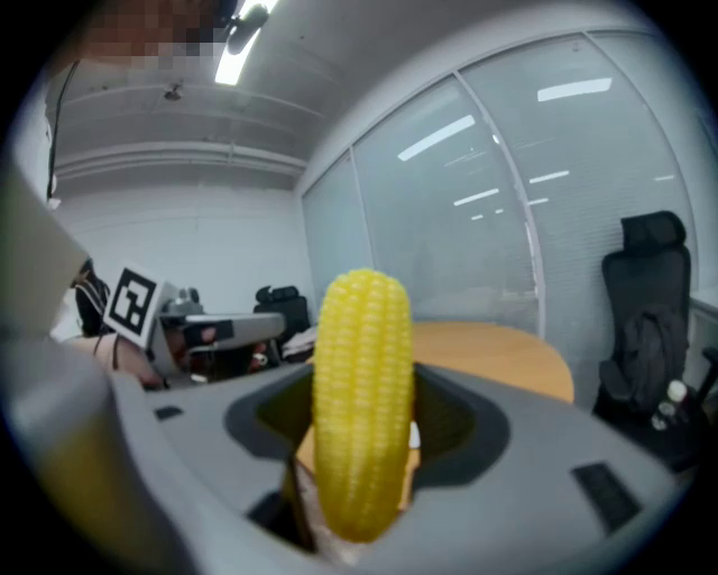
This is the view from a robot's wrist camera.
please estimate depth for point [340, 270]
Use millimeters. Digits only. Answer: 1707
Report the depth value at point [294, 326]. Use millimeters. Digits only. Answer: 1931
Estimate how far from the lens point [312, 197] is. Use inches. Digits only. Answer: 76.6
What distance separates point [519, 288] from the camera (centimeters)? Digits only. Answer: 66.6
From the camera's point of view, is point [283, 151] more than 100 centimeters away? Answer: yes
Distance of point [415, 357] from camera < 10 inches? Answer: no
